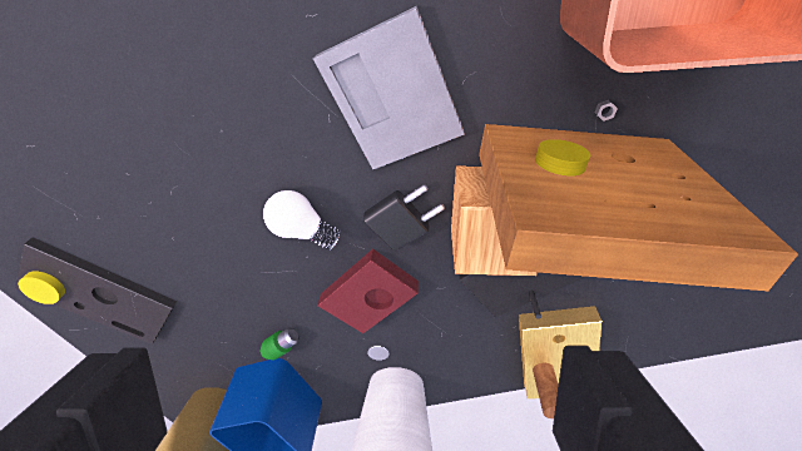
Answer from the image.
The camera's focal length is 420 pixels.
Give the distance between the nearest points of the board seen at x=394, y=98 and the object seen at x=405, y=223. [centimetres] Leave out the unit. 2
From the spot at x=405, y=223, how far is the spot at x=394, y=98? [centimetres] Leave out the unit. 8
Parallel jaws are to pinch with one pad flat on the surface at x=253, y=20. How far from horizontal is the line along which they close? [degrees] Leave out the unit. 90
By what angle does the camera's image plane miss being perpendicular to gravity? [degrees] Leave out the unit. 36
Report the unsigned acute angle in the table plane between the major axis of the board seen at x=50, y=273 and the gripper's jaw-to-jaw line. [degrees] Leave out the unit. 36
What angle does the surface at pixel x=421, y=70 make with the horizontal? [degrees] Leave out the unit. 0
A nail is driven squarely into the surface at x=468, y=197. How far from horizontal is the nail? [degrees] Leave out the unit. 0
